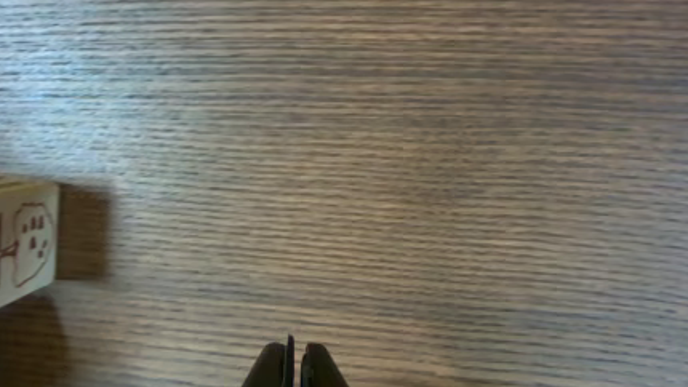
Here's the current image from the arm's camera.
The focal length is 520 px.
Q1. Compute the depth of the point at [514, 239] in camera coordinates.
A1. 134 mm

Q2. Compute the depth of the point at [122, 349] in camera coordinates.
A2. 147 mm

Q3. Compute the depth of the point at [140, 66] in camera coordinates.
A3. 136 mm

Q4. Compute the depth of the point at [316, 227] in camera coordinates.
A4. 138 mm

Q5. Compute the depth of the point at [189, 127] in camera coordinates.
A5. 137 mm

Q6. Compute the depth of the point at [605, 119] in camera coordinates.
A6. 128 mm

